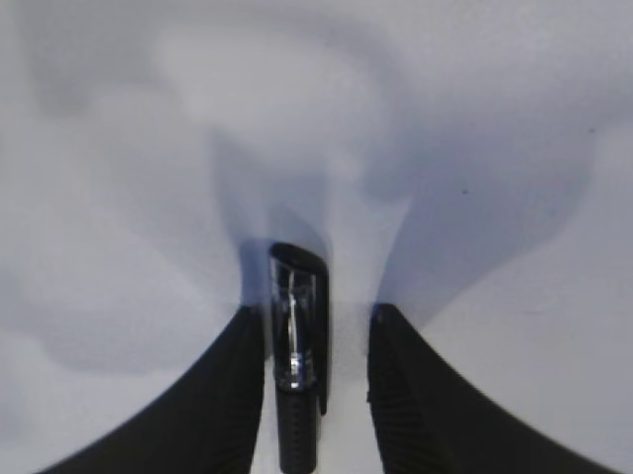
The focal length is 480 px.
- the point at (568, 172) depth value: 10.1 cm
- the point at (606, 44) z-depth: 8.9 cm
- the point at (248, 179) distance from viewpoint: 10.3 cm
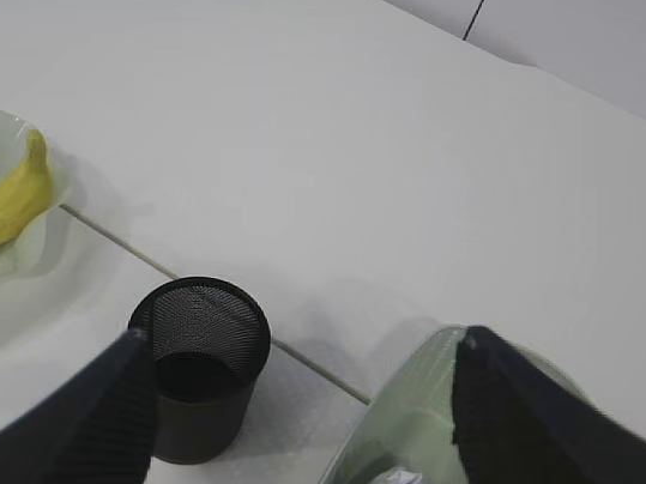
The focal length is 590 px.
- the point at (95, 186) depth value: 53.0 cm
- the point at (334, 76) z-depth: 71.8 cm
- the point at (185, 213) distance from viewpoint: 53.3 cm
